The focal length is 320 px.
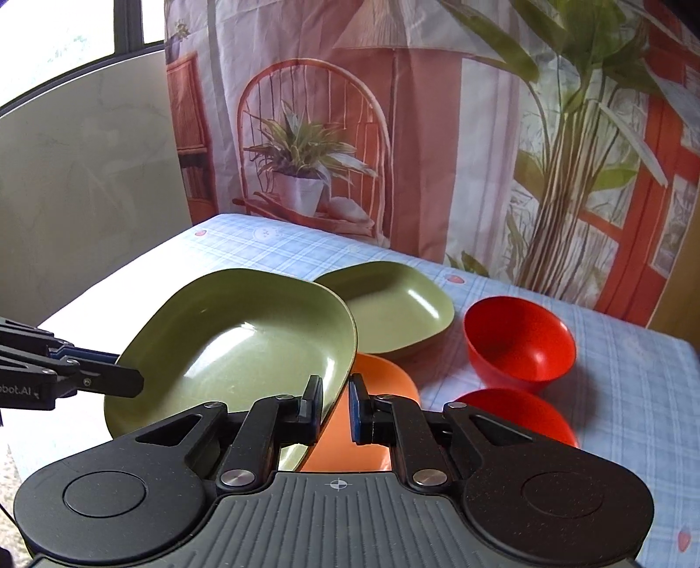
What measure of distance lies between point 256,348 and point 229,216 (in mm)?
563

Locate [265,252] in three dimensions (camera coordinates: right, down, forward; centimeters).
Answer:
(-11.3, -8.2, 51.7)

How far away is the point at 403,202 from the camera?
569 mm

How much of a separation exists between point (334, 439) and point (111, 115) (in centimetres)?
120.7

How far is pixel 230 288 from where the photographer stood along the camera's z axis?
20.0cm

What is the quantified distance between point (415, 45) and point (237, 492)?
0.563 metres

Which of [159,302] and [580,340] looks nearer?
[580,340]

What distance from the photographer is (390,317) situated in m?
0.376

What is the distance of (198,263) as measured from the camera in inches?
19.68

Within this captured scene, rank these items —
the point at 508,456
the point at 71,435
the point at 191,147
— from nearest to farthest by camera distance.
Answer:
1. the point at 508,456
2. the point at 71,435
3. the point at 191,147

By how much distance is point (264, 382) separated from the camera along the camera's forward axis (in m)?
0.166

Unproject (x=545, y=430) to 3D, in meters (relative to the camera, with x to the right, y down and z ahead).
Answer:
(0.164, 0.100, 0.204)

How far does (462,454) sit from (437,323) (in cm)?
29.2

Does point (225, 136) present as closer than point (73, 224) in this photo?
Yes

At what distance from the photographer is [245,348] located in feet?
0.598

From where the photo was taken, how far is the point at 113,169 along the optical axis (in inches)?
35.38

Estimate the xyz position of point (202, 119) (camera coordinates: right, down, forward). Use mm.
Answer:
(-367, -510, 747)

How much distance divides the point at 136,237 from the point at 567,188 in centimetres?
133.7

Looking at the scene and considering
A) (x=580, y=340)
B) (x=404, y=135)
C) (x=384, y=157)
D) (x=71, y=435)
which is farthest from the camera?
(x=384, y=157)

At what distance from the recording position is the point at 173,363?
0.592ft

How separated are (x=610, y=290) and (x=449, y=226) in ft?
0.996

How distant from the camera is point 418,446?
2.63 inches

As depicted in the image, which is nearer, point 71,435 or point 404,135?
point 71,435
